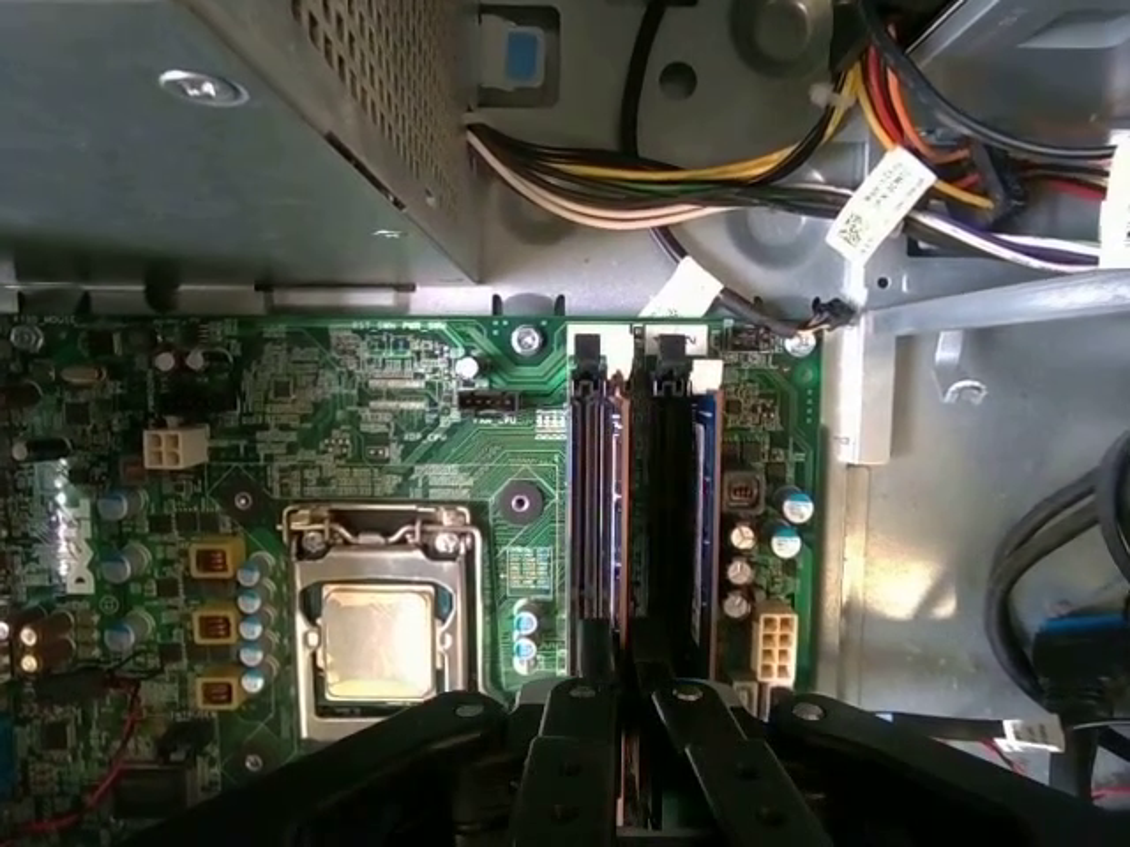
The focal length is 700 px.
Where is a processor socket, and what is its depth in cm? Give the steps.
Pixel: (378, 657)
Endpoints: (377, 584), (377, 701)
Size in pixels = 701 − 584 = 117 px
Actual size ≈ 3.3 cm
Distance = focal length × actual size ÷ size in pixels = 700 × 3.3 ÷ 117 = 19.7 cm
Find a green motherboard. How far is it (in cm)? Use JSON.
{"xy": [285, 528], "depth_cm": 18.3}
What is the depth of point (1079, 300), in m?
0.107
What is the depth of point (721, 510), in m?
0.179
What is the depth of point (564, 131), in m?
0.187
